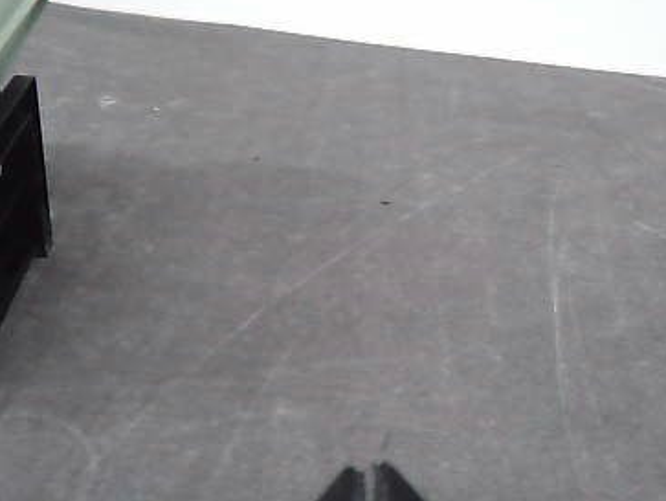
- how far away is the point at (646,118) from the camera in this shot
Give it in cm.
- Around 63.0 centimetres.
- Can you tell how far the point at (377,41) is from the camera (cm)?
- 70.5 centimetres.
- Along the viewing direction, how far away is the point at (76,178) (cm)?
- Depth: 43.7 centimetres.
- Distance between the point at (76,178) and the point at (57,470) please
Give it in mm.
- It's about 206 millimetres.
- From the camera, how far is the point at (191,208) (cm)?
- It's roughly 42.6 centimetres from the lens.
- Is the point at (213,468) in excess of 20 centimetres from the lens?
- yes
